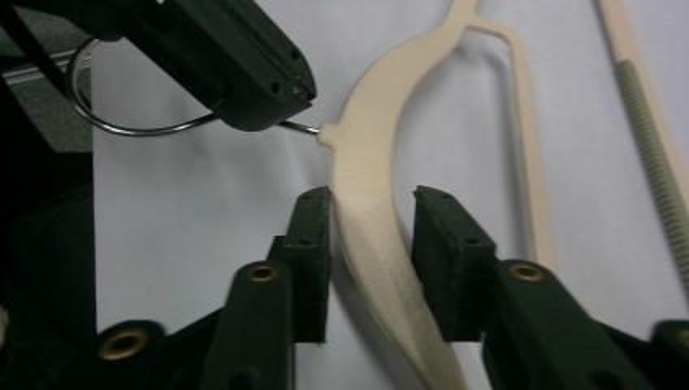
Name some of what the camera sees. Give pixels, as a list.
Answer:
- wire hook (135,132)

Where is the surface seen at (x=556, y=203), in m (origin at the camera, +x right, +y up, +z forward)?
(0.075, -0.003, 0.123)

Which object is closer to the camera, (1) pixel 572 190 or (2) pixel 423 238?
(2) pixel 423 238

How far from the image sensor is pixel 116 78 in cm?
15.0

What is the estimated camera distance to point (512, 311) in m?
0.062

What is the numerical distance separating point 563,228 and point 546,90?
0.215 ft

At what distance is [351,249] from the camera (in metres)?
0.095

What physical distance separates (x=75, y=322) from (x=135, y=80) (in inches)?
5.77

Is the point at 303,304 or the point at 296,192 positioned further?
the point at 296,192

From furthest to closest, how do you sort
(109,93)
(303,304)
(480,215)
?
(109,93) → (480,215) → (303,304)

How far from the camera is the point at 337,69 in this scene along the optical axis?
0.154 m

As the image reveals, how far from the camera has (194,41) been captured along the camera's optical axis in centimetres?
7.9

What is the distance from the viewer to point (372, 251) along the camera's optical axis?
0.289ft

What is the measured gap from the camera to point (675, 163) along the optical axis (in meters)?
0.129

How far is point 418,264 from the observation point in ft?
0.297

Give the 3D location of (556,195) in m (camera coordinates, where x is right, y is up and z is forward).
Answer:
(0.076, 0.000, 0.124)

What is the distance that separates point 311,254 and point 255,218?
0.057 m

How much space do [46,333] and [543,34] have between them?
11.82 inches
